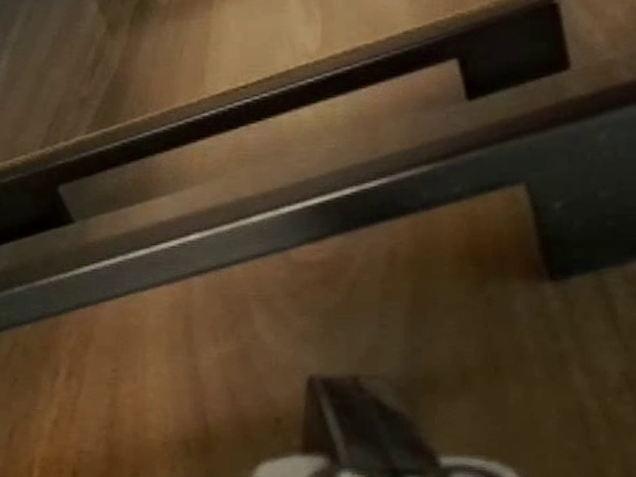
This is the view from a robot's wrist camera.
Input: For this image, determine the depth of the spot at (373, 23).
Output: 18.4 in
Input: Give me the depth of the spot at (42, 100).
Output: 20.1 in
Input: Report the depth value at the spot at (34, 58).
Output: 22.3 in
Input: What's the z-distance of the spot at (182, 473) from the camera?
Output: 8.8 in
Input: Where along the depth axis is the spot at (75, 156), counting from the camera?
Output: 14.8 in
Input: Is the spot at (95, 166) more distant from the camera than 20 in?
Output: no
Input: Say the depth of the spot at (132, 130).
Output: 14.9 in
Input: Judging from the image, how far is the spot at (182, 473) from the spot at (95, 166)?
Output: 7.2 in
